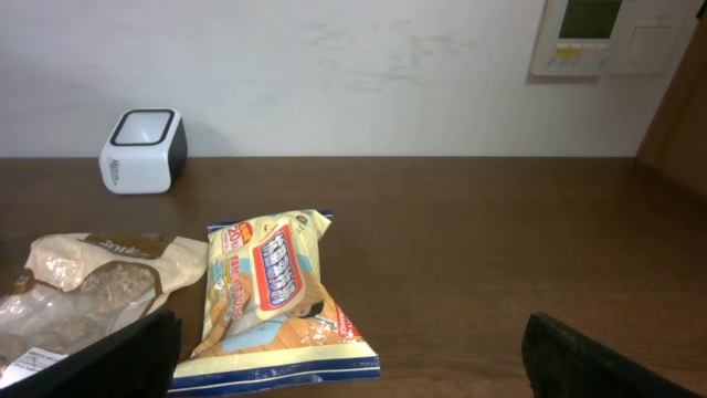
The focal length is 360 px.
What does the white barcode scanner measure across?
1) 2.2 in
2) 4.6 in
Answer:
2
